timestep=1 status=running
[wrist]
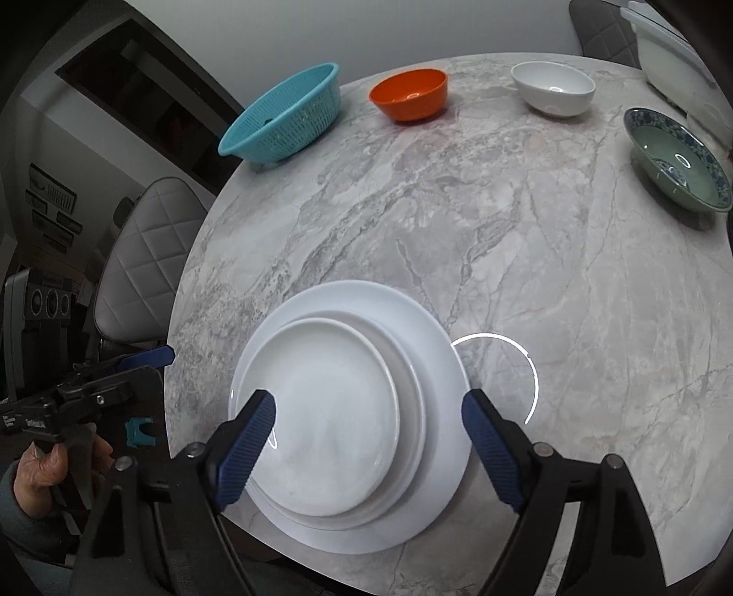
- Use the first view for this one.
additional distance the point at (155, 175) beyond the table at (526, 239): 45 inches
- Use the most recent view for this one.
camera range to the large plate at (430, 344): 7 inches
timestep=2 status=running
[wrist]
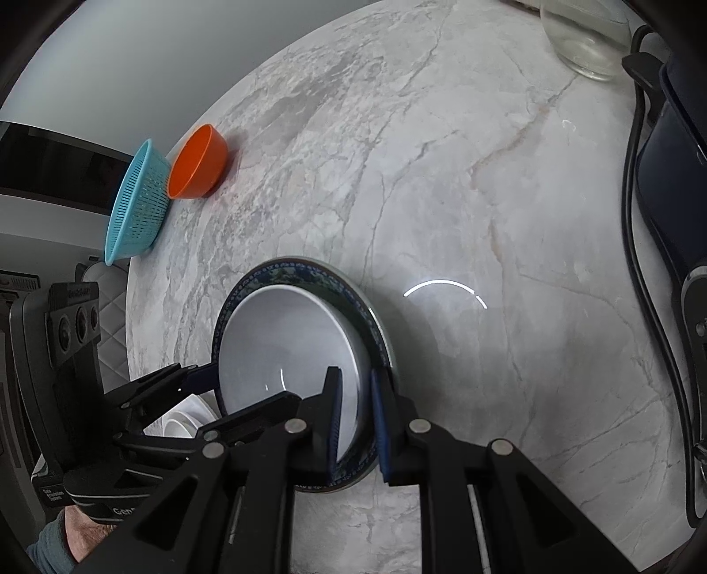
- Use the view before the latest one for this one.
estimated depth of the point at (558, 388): 6 inches
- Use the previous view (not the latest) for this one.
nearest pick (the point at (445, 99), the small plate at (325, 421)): The small plate at (325, 421)
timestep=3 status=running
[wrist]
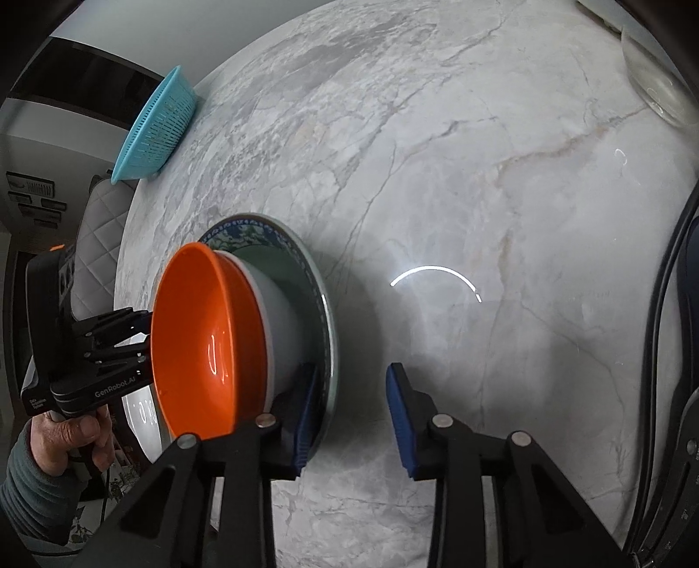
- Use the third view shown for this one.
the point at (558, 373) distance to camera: 4 inches
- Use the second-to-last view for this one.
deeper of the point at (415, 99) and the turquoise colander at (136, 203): The turquoise colander at (136, 203)
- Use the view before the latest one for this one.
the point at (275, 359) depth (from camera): 7 inches
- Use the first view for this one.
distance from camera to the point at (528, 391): 6 inches
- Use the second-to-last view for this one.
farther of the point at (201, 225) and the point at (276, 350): The point at (201, 225)
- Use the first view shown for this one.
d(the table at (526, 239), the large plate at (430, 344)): 5 inches
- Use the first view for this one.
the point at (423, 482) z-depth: 6 inches
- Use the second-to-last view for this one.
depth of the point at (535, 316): 5 inches
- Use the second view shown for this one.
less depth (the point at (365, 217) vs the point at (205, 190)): The point at (365, 217)
